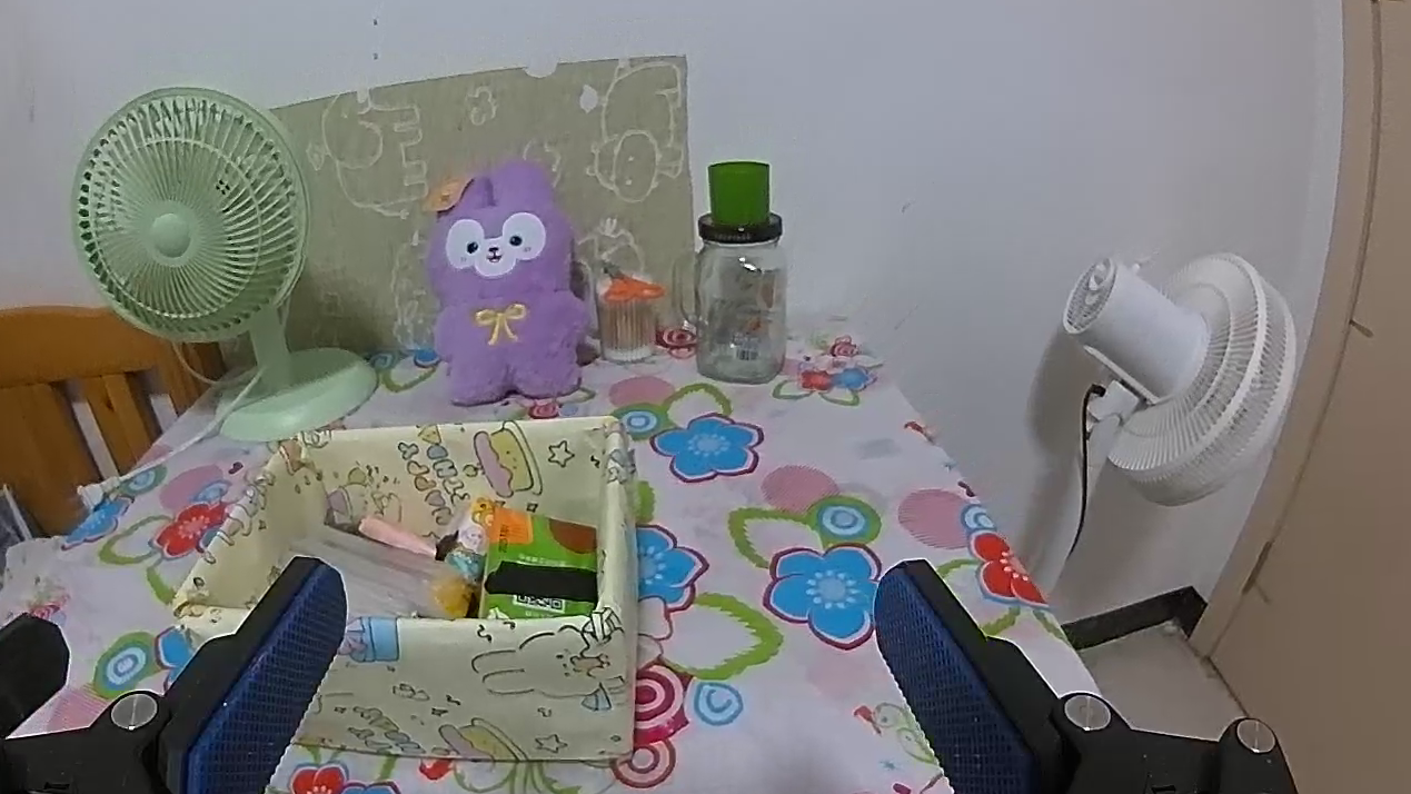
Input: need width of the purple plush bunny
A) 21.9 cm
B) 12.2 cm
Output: B
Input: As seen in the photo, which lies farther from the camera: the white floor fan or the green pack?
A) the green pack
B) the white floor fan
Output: B
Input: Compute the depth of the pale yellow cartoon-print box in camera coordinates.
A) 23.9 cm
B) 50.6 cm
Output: A
